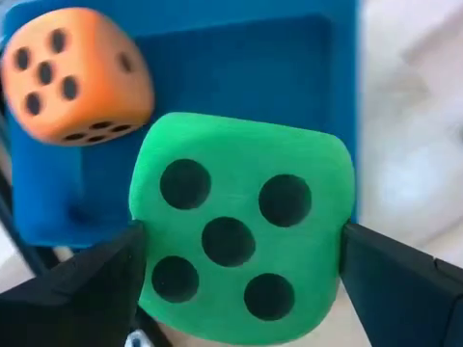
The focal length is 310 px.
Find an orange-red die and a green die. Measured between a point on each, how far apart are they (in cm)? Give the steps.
Orange-red die: at (78, 85), depth ≈ 20.4 cm
Green die: at (243, 188), depth ≈ 9.9 cm
Offset in the image plane ≈ 11.7 cm
Depth offset = 20.4 − 9.9 = 10.5 cm
Distance = √(offset in the image plane² + depth offset²) = √(11.7² + 10.5²) = 15.7 cm
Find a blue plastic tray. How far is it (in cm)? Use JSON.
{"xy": [252, 58], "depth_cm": 25.3}
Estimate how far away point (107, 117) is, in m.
0.221
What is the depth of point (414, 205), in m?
0.228
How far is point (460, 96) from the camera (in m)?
0.214
